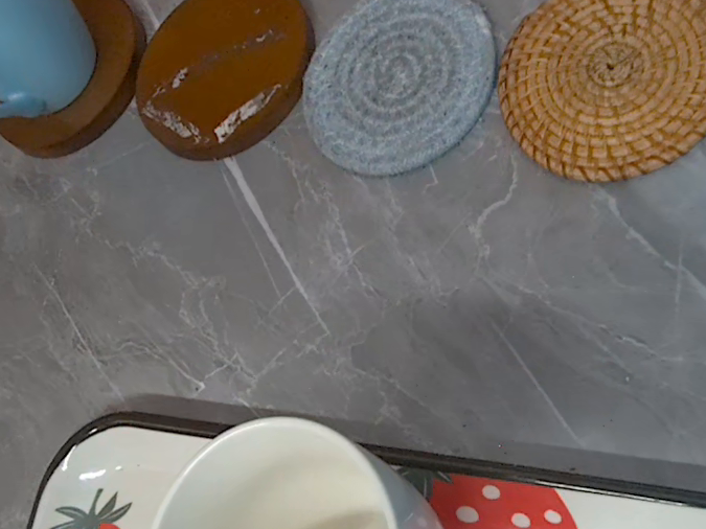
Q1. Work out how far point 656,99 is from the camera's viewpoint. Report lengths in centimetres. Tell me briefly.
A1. The distance from the camera to point 656,99 is 31.6 centimetres.

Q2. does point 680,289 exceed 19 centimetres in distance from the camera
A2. yes

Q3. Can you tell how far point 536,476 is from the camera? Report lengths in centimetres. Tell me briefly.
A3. The camera is separated from point 536,476 by 25.5 centimetres.

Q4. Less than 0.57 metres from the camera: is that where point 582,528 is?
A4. yes

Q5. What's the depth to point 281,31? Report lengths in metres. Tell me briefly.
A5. The camera is separated from point 281,31 by 0.416 metres.

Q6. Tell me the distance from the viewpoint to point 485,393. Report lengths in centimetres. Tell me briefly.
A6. The estimated depth of point 485,393 from the camera is 29.5 centimetres.

